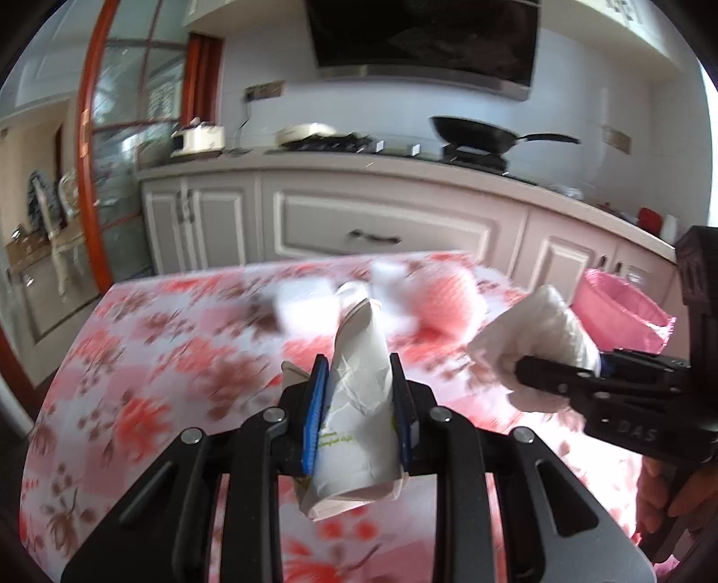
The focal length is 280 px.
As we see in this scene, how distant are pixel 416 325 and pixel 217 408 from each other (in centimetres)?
24.4

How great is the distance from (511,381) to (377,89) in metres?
1.26

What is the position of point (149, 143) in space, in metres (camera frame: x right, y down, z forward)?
(-1.157, -0.841, 1.035)

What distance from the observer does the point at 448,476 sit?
0.180 ft

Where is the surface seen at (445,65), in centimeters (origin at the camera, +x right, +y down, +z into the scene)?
(33.4, -87.9, 74.6)

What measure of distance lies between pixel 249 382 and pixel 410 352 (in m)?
0.18

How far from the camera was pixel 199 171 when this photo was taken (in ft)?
2.52

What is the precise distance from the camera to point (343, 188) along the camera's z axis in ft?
2.21

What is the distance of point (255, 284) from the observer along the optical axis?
1.397ft

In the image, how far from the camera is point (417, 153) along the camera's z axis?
0.67 metres

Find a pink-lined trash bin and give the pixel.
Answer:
(624, 314)

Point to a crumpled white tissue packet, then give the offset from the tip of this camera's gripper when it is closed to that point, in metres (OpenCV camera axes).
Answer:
[359,395], offset (0.001, 0.001, -0.035)

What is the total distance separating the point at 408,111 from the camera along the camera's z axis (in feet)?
3.22

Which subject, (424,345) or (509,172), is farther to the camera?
(509,172)

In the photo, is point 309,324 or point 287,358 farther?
point 309,324

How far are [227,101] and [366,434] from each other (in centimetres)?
177.4

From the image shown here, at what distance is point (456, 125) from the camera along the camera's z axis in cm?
66.2

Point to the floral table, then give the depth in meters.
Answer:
[135, 359], 0.249 meters

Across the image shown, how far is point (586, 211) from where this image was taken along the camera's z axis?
1.518 ft

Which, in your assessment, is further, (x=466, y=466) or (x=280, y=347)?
(x=280, y=347)

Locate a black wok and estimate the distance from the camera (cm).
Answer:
(476, 130), 64.7 cm
